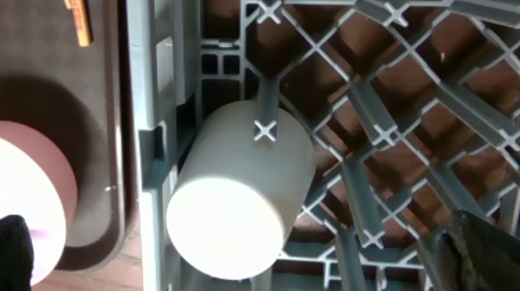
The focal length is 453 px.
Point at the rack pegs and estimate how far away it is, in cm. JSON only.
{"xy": [478, 115], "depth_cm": 23.5}
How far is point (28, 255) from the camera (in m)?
0.096
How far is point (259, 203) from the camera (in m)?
0.209
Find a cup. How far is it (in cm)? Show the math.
Location: (232, 193)
Edges: (204, 271), (278, 107)
Size in pixels = sqrt((278 - 204)^2 + (271 - 107)^2) = 180 px
Physical size: about 9.0 cm
Depth = focal length * physical size / size in pixels = 453 * 9.0 / 180 = 22.6 cm
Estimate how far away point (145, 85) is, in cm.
19.9
